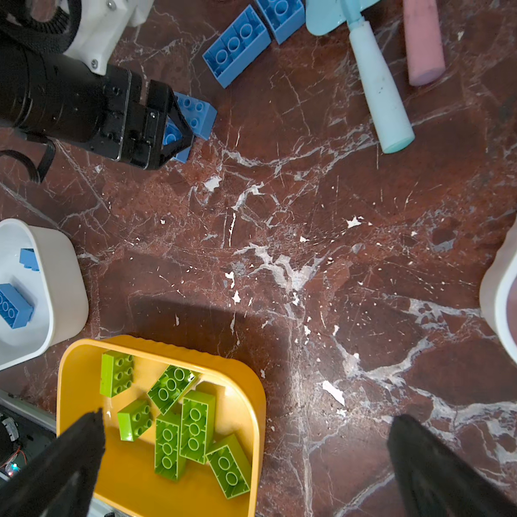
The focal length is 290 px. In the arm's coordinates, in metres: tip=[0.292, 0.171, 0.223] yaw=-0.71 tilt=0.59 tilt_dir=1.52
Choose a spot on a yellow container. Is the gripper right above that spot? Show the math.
Yellow container: at (130, 487)
Going straight down, the gripper lands at: (320, 311)
Gap right in the picture ≈ -0.201 m
Gap up in the picture ≈ -0.191 m
Picture right, in the arm's axes = (cos(yaw), sin(yaw)) = (cos(-0.71), sin(-0.71)) = (0.758, -0.652)
Picture up, in the arm's axes = (-sin(yaw), cos(yaw)) = (0.652, 0.758)
Move = gap right * picture right + gap up * picture up = -0.201 * (0.758, -0.652) + (-0.191) * (0.652, 0.758) = (-0.277, -0.014) m
Goal = tip + move = (0.292, 0.171) + (-0.277, -0.014) = (0.015, 0.157) m
Length of the move = sqrt((-0.277)^2 + (-0.014)^2) = 0.277 m
Lined up (within 0.02 m)? 0.277 >= 0.02, so no
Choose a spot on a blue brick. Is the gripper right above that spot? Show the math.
Blue brick: at (245, 40)
Going straight down, the gripper lands at: (320, 311)
Gap right in the picture ≈ -0.068 m
Gap up in the picture ≈ 0.253 m
Picture right, in the arm's axes = (cos(yaw), sin(yaw)) = (cos(-0.71), sin(-0.71)) = (0.758, -0.652)
Picture up, in the arm's axes = (-sin(yaw), cos(yaw)) = (0.652, 0.758)
Move = gap right * picture right + gap up * picture up = -0.068 * (0.758, -0.652) + 0.253 * (0.652, 0.758) = (0.113, 0.236) m
Goal = tip + move = (0.292, 0.171) + (0.113, 0.236) = (0.405, 0.407) m
Length of the move = sqrt(0.113^2 + 0.236^2) = 0.262 m
Lined up (within 0.02 m)? 0.262 >= 0.02, so no
